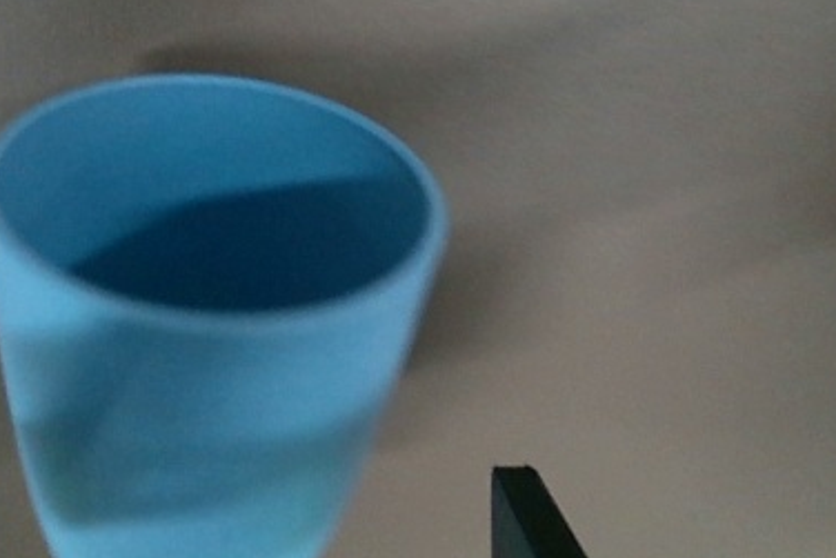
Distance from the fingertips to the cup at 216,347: 6 centimetres.
